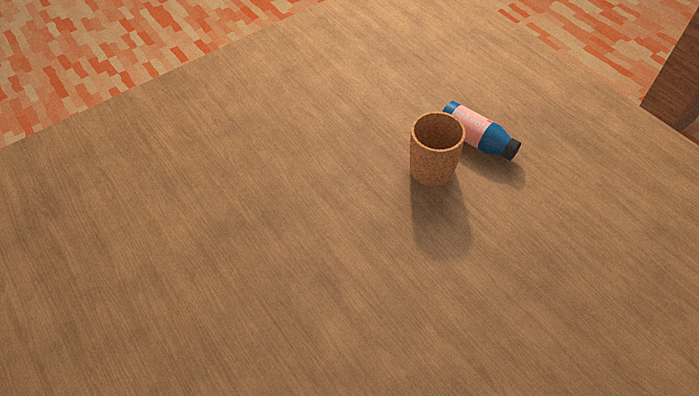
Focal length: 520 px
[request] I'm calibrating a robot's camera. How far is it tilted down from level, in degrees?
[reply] 55°
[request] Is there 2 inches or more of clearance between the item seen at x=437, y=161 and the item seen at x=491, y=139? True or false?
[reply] False
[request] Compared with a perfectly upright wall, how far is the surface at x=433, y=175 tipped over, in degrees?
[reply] 4°
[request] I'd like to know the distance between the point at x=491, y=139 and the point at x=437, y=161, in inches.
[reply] 4 inches
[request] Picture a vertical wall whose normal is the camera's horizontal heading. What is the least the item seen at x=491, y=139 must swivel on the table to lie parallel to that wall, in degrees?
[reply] 40°
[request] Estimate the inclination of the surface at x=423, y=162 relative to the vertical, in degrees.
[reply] 2°
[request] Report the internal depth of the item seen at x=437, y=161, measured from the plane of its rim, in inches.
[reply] 3 inches
